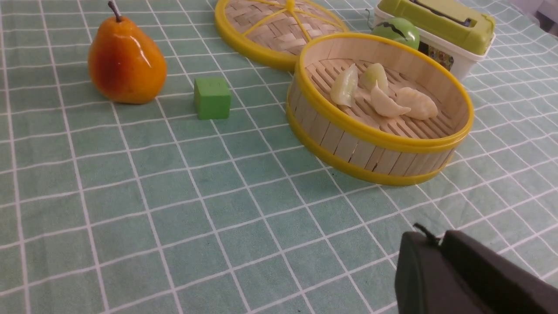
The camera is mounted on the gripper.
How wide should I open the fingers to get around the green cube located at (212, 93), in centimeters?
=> 4.2 centimeters
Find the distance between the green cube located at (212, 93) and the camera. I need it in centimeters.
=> 45.4 centimeters
